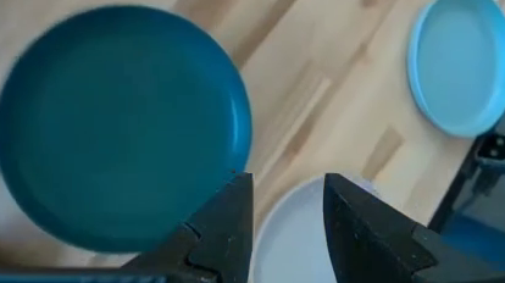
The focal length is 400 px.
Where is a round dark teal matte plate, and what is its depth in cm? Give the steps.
Pixel: (123, 120)
Endpoints: (21, 207), (213, 40)
Apparent size = √((213 - 21)² + (207 - 40)²) = 254 px
Actual size ≈ 19.8 cm
Distance = focal length · actual size / apparent size = 400 · 19.8 / 254 = 31.2 cm
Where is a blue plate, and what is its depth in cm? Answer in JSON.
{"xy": [462, 42], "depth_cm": 51.4}
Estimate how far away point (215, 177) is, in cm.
36.7
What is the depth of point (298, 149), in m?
0.416
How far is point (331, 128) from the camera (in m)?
0.434
